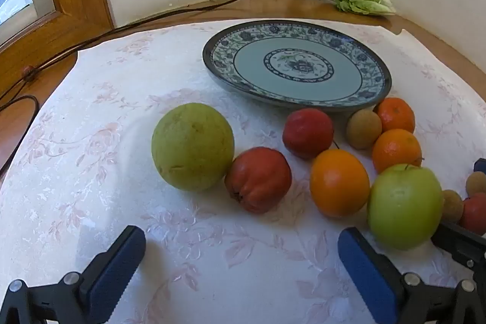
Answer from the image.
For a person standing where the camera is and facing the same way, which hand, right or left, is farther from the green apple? Left
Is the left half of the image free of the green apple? Yes
